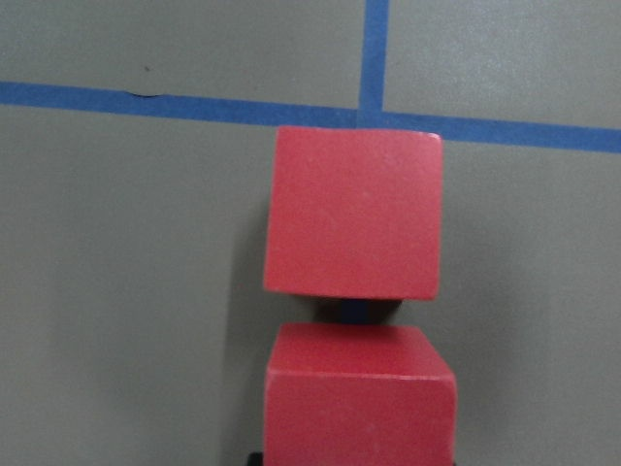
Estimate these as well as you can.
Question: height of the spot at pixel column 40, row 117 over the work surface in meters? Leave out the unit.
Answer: 0.000

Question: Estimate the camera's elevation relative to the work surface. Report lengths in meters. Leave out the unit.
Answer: 0.180

